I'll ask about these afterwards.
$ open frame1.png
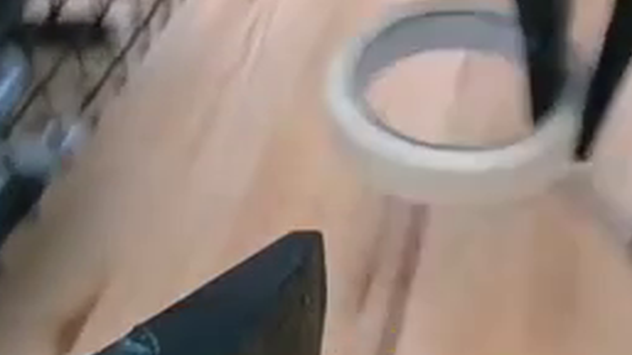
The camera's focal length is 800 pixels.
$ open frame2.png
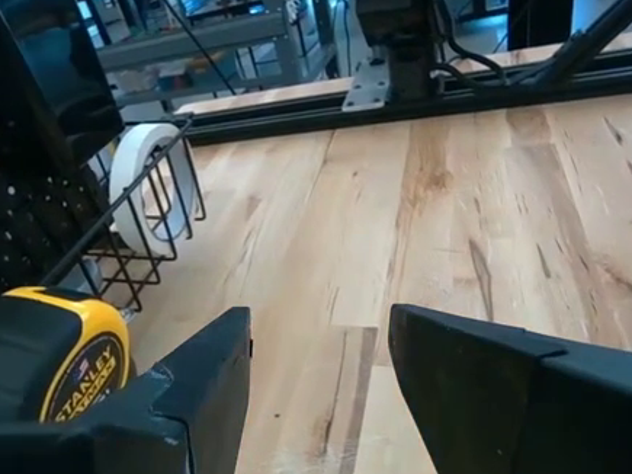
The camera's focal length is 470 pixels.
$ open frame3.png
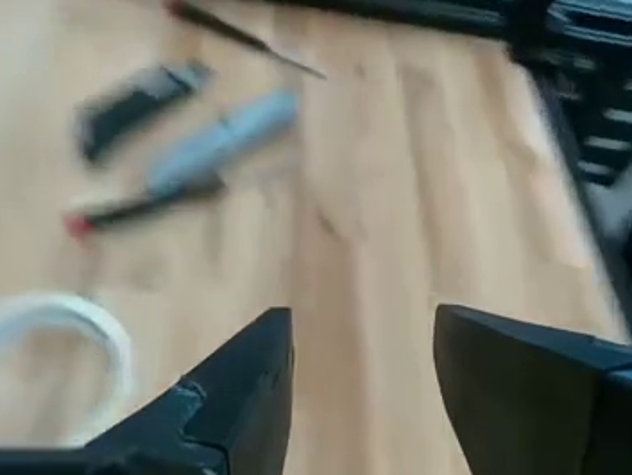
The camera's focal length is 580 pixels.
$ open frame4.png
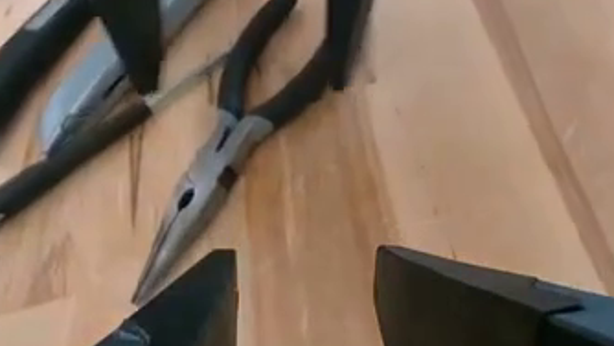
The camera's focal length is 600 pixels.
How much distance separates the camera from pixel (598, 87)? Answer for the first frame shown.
Roughly 26.0 centimetres.
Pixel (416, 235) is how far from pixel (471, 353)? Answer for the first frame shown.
Roughly 6.3 centimetres.
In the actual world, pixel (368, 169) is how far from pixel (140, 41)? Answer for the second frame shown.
Roughly 203.0 centimetres.
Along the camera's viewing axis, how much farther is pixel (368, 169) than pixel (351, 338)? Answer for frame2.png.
Roughly 17.4 centimetres.
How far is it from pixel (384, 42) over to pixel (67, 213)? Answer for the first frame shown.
Roughly 18.7 centimetres.
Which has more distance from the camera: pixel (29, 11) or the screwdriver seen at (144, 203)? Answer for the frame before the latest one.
Pixel (29, 11).
